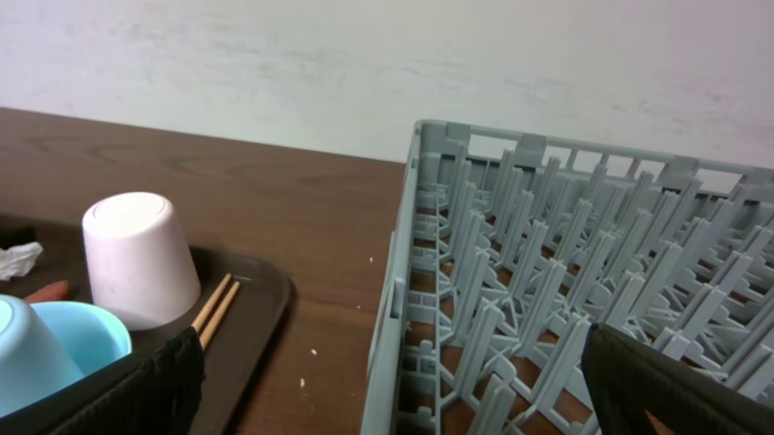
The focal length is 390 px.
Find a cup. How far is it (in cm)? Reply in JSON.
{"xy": [143, 279], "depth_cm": 27.3}
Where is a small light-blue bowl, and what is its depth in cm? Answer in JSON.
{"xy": [90, 331], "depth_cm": 24.2}
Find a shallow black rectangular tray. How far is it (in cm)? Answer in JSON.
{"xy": [237, 344], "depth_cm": 28.9}
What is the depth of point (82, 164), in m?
0.502
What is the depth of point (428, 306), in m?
0.321
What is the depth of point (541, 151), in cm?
48.5
